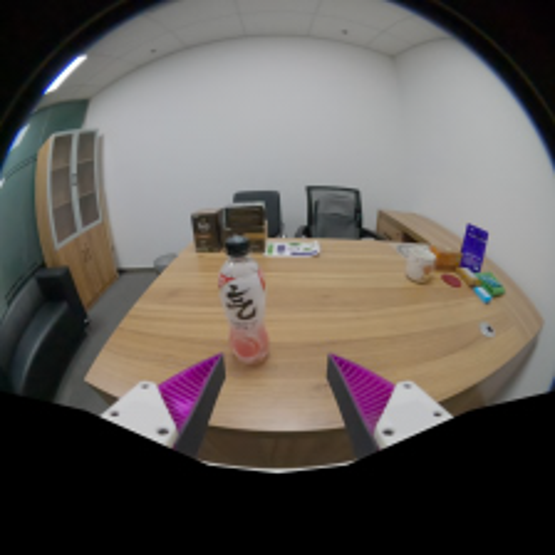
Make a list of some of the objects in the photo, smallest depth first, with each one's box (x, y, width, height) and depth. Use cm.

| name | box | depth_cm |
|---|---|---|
| plastic drink bottle | [218, 235, 52, 129] | 26.7 |
| white cup | [406, 248, 30, 34] | 53.3 |
| dark red round object | [441, 275, 20, 12] | 56.8 |
| orange box | [431, 245, 30, 25] | 62.1 |
| dark brown box | [223, 201, 42, 27] | 68.7 |
| dark brown box | [191, 208, 32, 45] | 70.8 |
| wooden cabinet | [377, 211, 49, 32] | 132.0 |
| black office chair | [295, 186, 89, 54] | 139.2 |
| black office chair | [233, 191, 52, 47] | 159.6 |

